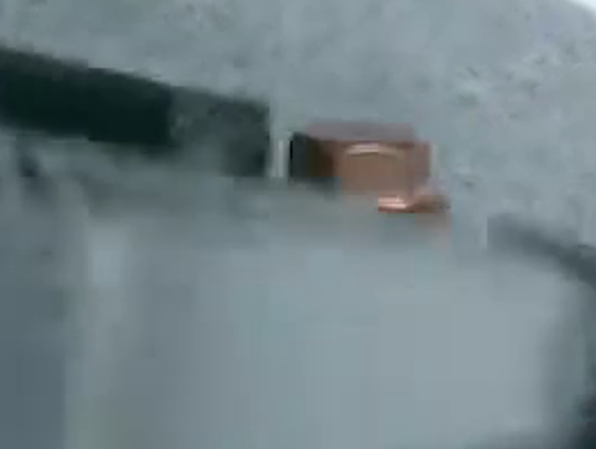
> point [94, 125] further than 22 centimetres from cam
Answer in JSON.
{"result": false}
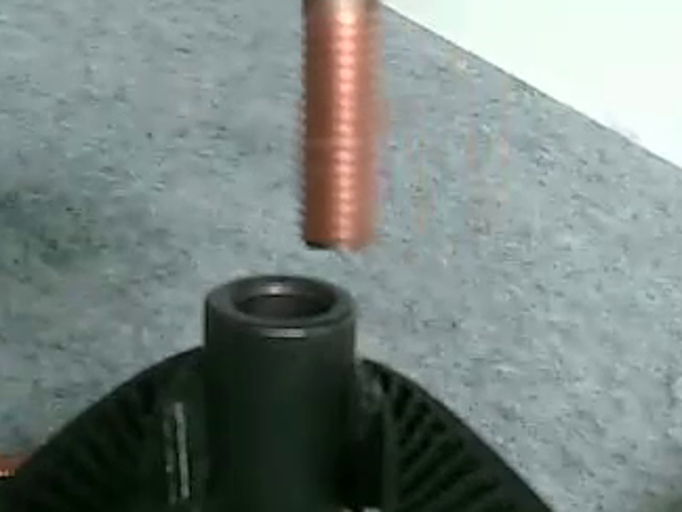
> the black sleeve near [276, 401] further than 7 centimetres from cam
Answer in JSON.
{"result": true}
